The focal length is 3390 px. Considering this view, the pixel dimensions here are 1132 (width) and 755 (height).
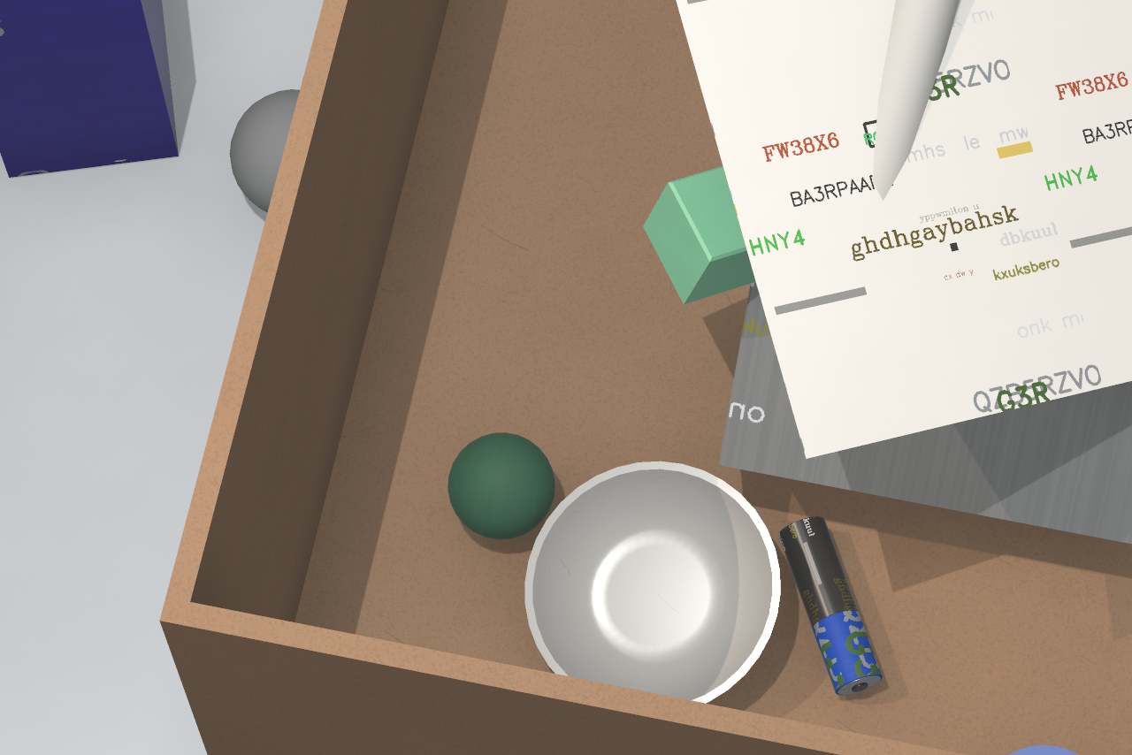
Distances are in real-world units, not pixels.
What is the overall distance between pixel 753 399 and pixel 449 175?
0.178 meters

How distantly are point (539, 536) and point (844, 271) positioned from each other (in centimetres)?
16.9

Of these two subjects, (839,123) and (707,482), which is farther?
(707,482)

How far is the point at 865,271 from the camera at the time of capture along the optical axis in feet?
3.810

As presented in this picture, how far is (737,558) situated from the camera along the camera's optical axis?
49.25 inches

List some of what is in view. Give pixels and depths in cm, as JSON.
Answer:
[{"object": "bowl", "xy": [653, 583], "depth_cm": 125.7}, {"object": "cube", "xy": [699, 236], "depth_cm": 117.1}]

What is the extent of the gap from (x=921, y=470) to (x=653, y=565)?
108mm

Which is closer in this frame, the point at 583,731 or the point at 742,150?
the point at 583,731

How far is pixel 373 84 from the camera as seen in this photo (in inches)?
47.46

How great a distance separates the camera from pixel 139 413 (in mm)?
1297

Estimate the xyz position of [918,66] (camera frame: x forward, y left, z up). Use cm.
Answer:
(117.8, -12.3, 10.8)

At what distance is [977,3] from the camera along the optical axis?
1194 millimetres

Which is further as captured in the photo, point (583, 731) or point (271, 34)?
point (271, 34)

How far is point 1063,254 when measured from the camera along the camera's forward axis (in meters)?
1.181

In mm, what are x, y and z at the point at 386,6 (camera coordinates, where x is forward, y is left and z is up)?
(1202, 64, 132)

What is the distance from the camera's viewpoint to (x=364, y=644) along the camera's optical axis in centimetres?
103.0

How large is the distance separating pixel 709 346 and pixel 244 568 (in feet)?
0.829

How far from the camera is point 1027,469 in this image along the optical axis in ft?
4.007
